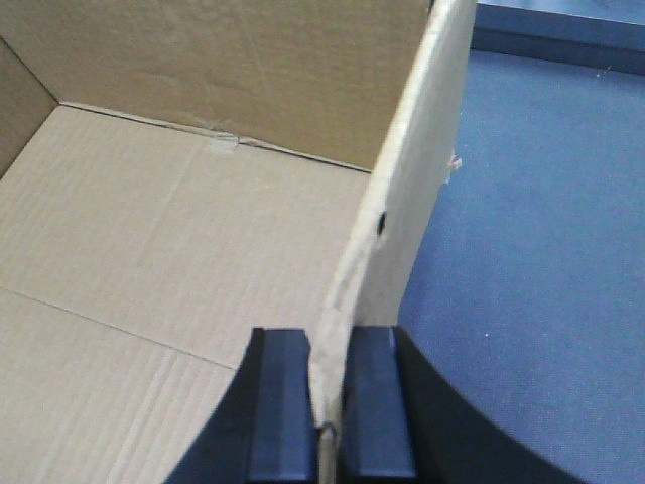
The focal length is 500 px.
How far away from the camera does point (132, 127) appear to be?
39.6cm

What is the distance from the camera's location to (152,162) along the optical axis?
14.45 inches

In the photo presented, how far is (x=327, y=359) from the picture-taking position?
0.301 ft

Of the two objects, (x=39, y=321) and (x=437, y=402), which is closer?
(x=437, y=402)

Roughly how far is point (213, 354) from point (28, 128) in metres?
0.264

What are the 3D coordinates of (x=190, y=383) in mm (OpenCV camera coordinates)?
(-73, 89, 281)

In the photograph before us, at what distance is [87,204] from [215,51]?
14.7 cm

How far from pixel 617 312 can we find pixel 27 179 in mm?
554

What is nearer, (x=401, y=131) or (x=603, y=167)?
(x=401, y=131)

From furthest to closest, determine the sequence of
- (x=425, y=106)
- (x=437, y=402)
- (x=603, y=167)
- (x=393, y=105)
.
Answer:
(x=603, y=167) → (x=393, y=105) → (x=425, y=106) → (x=437, y=402)

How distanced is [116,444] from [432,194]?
21.5 centimetres

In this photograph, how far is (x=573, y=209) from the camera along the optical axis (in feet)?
1.915

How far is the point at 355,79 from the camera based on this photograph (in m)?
0.273

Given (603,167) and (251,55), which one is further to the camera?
(603,167)

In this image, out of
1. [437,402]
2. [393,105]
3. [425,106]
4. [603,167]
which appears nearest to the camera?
[437,402]

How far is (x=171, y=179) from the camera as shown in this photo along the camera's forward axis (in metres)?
0.356

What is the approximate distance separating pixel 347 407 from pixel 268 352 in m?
0.023

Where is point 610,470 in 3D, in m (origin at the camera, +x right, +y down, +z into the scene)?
(0.251, 0.213, 0.434)

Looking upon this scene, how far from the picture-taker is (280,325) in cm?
29.3

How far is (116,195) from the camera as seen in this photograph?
1.166 feet

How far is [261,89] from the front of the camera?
30.9 cm

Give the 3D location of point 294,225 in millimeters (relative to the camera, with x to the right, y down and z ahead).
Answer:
(-17, 0, 329)

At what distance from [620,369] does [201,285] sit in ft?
1.334
